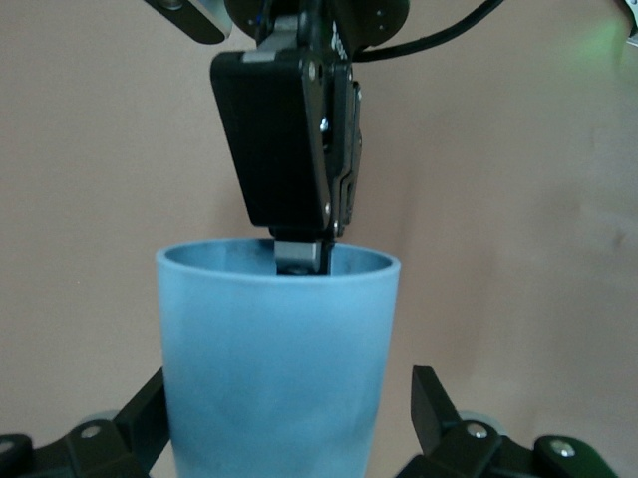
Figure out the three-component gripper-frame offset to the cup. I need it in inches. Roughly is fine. left by 0 / up by 1 / back by 2
